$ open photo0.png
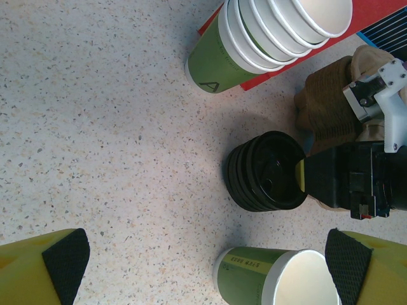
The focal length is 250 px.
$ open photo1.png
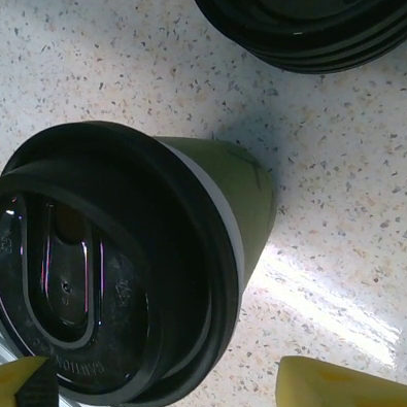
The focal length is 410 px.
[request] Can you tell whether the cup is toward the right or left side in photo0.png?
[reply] Right.
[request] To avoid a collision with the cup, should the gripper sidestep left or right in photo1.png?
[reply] Right.
